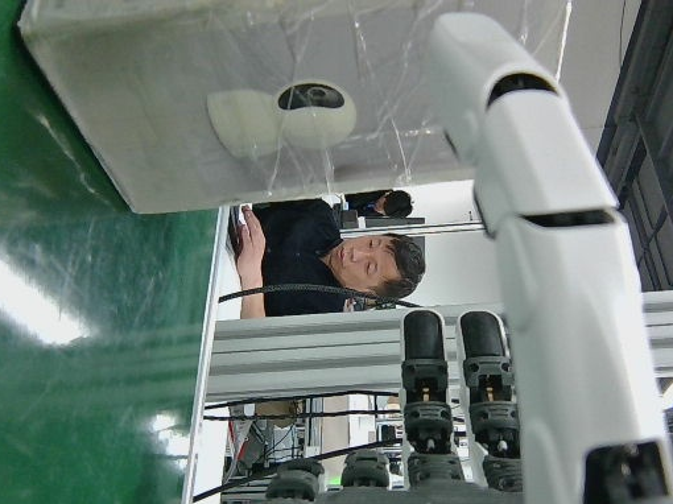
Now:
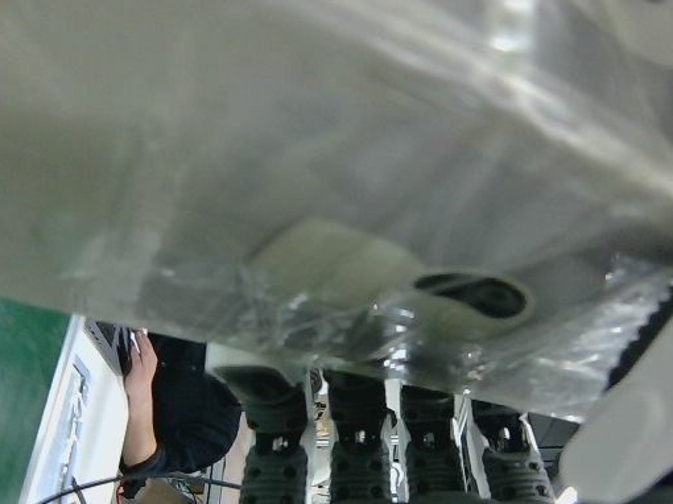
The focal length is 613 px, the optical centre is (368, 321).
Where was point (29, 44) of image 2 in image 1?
out of view
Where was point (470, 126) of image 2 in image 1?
out of view
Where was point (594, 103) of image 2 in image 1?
out of view
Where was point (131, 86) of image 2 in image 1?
out of view
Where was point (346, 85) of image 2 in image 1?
out of view
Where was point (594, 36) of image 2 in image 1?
out of view
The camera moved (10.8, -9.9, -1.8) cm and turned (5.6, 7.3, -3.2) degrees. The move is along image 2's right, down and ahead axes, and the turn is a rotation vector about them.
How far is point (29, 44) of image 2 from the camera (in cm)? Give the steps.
Match in image 1: out of view, so can't triangulate
Depth by eye ~ 8.1 cm
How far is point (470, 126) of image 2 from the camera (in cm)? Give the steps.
Match in image 1: out of view, so can't triangulate
Depth by eye ~ 8.9 cm
